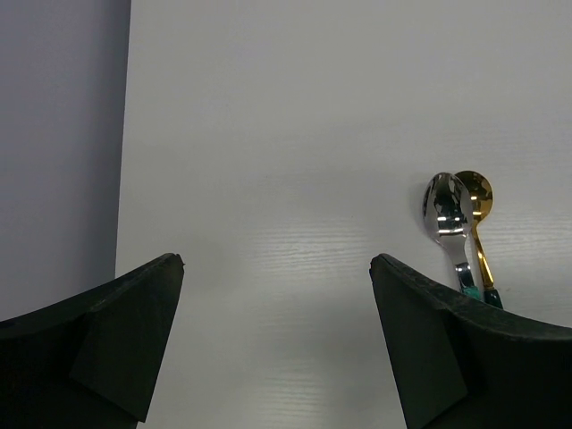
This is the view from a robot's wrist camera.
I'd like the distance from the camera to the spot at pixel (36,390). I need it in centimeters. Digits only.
6.6
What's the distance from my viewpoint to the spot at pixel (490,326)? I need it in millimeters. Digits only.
69
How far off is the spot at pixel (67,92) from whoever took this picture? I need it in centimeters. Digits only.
39.0
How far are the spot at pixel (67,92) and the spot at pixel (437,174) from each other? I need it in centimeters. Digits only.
40.1
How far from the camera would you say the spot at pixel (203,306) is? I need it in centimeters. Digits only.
32.4
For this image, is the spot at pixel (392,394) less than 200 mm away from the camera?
No.
